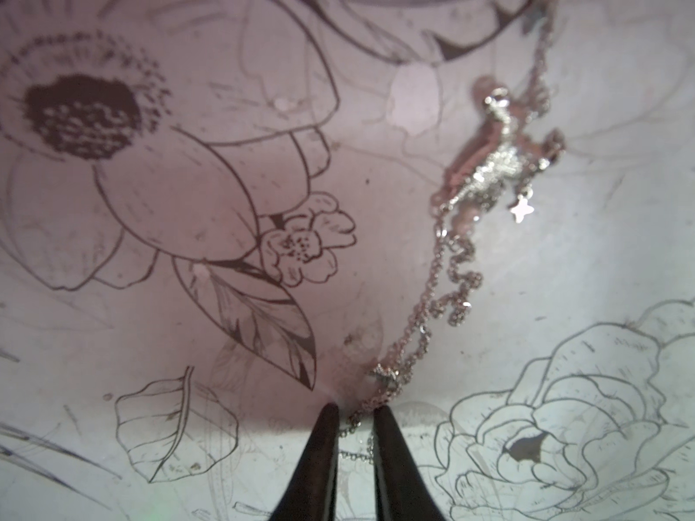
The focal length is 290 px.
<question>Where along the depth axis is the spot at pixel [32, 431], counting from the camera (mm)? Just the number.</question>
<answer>102</answer>
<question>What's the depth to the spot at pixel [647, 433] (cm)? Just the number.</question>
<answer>10</answer>
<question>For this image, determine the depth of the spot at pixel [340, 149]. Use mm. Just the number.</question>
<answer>62</answer>
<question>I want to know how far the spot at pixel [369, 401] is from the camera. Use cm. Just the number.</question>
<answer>9</answer>
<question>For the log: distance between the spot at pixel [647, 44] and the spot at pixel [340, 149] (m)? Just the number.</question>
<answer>0.06</answer>
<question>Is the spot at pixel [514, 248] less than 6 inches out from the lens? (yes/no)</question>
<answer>Yes</answer>
